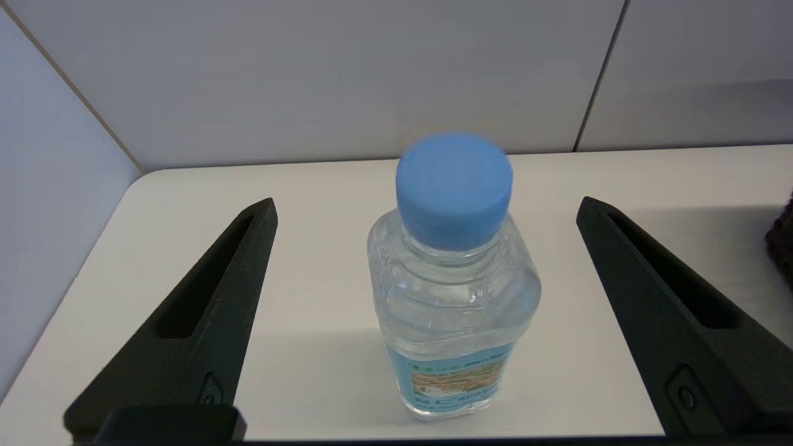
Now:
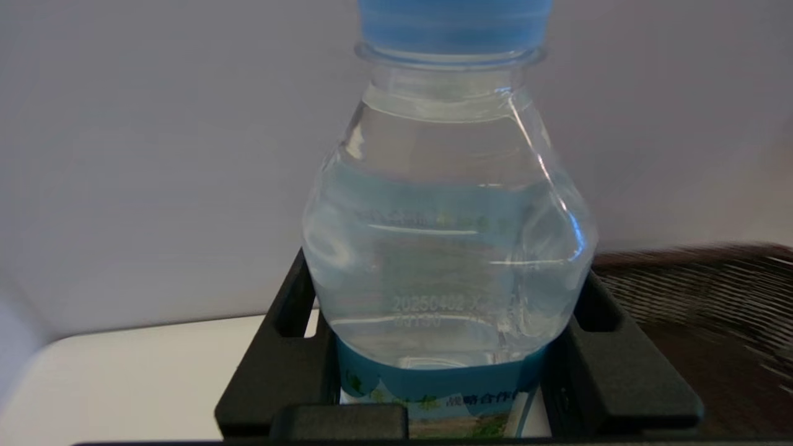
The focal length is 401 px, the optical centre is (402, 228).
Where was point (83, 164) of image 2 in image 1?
out of view
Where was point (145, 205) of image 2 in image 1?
out of view
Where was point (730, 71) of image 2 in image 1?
out of view
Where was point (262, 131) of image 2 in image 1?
out of view
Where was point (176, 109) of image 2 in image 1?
out of view
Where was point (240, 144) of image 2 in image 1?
out of view
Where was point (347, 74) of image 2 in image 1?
out of view
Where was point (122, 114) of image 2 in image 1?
out of view
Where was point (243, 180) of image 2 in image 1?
out of view
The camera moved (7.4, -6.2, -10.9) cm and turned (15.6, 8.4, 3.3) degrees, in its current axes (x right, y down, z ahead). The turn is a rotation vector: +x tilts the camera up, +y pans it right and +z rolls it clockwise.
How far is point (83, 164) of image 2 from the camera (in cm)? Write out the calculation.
In image 1: out of view, so can't triangulate
Depth ≈ 33.3 cm
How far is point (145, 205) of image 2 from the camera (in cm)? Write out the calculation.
In image 1: out of view, so can't triangulate
Depth ≈ 36.3 cm
